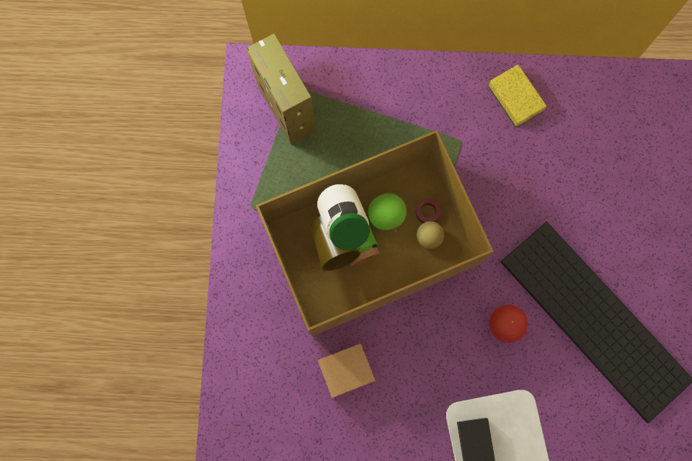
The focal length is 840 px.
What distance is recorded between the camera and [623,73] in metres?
1.83

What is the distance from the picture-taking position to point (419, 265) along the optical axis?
1.75m

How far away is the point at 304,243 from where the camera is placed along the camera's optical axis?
176.4cm

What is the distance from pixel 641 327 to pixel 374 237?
0.57m

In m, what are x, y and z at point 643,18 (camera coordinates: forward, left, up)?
(2.120, -0.750, 0.535)

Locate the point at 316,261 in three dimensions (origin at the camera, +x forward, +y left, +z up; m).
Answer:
(1.757, 0.062, -0.064)

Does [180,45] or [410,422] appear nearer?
[410,422]

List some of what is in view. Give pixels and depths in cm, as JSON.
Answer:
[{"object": "jar", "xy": [343, 217], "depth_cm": 153.4}, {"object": "box", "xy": [282, 88], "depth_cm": 160.6}]

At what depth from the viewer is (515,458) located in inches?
60.43

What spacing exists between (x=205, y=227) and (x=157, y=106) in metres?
0.45

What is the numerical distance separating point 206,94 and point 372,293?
4.323 ft

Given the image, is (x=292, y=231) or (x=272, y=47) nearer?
(x=272, y=47)

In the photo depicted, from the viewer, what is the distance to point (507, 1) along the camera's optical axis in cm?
205.9

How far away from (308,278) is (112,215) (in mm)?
1198

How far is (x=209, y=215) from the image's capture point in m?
2.72

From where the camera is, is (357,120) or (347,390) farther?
(357,120)

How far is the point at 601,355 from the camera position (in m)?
1.71

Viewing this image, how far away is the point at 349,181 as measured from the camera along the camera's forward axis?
1.72 m
